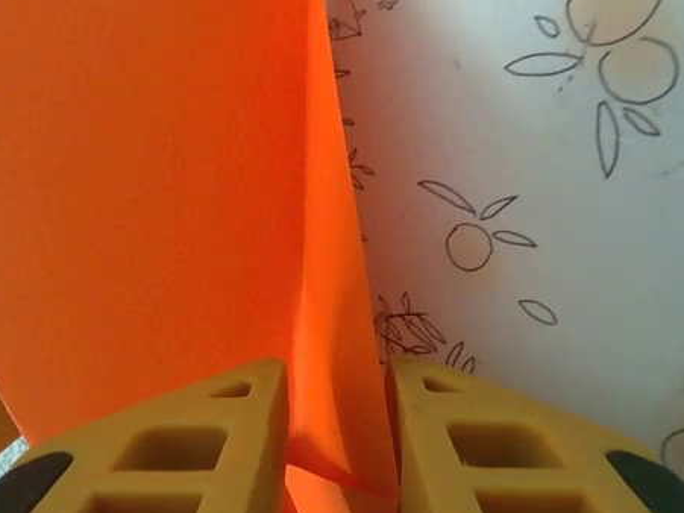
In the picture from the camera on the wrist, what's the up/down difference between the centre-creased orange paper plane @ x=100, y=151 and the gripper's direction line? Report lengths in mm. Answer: Moving 32 millimetres up aligns it.
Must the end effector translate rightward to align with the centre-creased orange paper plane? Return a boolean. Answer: False
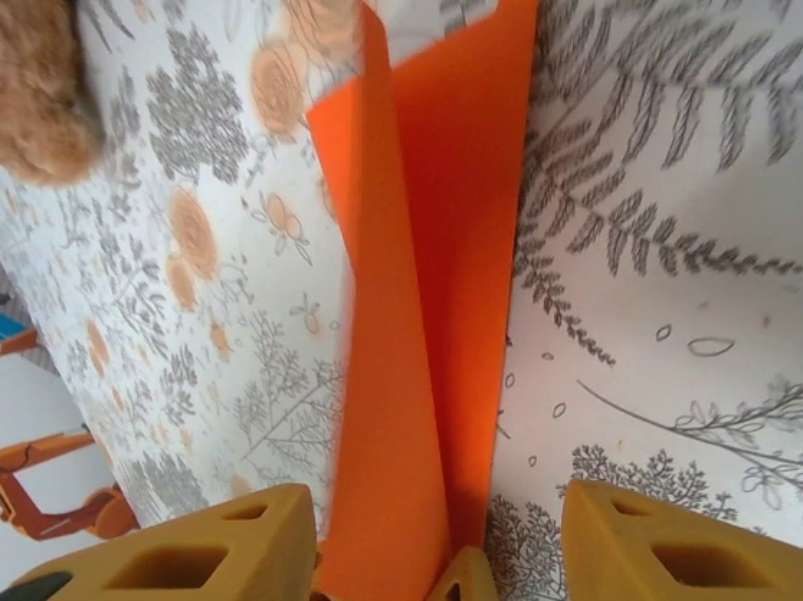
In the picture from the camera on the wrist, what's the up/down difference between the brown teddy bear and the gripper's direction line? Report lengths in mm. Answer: Moving 29 millimetres up aligns it.
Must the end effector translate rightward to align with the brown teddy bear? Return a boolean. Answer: False
